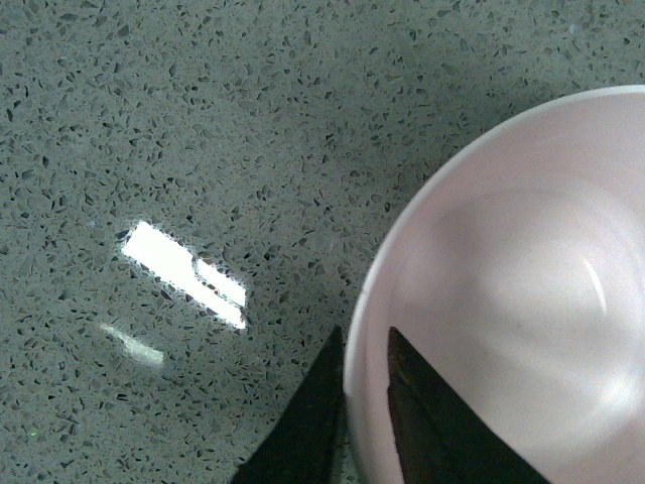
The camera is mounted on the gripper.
What's the z-distance of point (602,350) from the camera? A rough figure will do. 12 centimeters
What's the camera depth reading for point (429,413)? A rough figure will do. 7 centimeters
How far does point (155,409) lie from the point of view of this shot? A rough figure will do. 12 centimeters
distance from camera to point (87,435)? A rough figure will do. 12 centimeters
